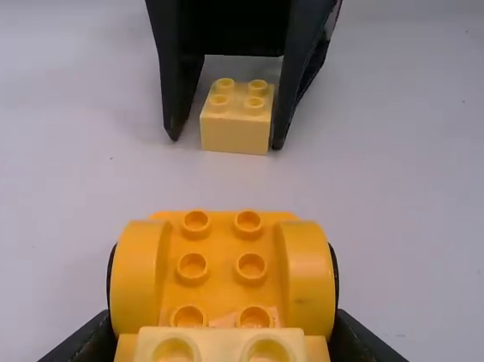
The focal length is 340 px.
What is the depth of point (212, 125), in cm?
15.3
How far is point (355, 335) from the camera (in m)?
0.073
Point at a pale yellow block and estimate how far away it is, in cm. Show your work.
Position in the image: (236, 115)
Edge pixels: (201, 112), (271, 118)
Apparent size = √((271 − 201)² + (118 − 112)²) = 70 px
Actual size ≈ 3.2 cm
Distance = focal length × actual size ÷ apparent size = 340 × 3.2 ÷ 70 = 15.5 cm
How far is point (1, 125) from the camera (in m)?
0.186
